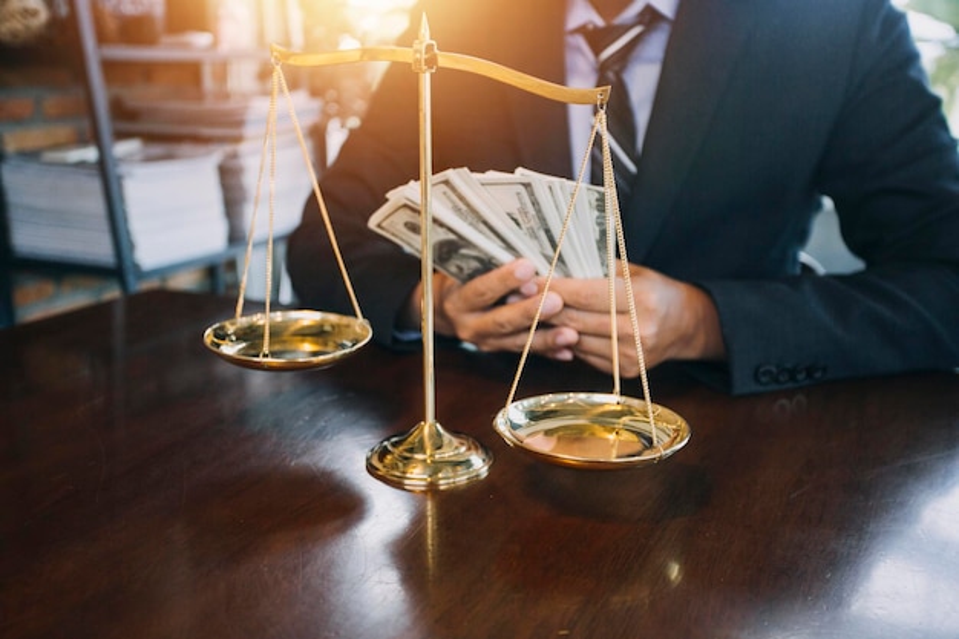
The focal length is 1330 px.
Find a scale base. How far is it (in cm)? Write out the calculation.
Position in the image: (428, 458)
Opposite edges: (366, 460), (492, 458)
Size in pixels = √((492 − 366)² + (460 − 458)²) = 126 px
True size ≈ 9.0 cm
Distance = focal length × true size / size in pixels = 1330 × 9.0 / 126 = 95.0 cm
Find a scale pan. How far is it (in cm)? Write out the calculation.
Position in the image: (592, 429)
Opposite edges: (494, 423), (688, 437)
Size in pixels = √((688 − 494)² + (437 − 423)²) = 195 px
True size ≈ 13.5 cm
Distance = focal length × true size / size in pixels = 1330 × 13.5 / 195 = 92.1 cm
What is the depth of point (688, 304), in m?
1.17
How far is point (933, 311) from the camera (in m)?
1.21
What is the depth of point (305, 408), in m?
1.07
